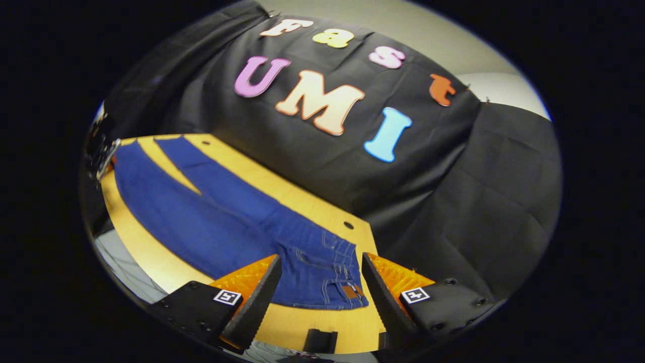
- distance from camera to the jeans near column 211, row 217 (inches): 12.1
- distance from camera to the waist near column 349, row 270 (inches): 15.3
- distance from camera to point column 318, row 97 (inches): 26.4
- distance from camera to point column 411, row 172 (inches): 30.4
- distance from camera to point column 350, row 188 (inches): 31.7
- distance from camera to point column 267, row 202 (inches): 19.9
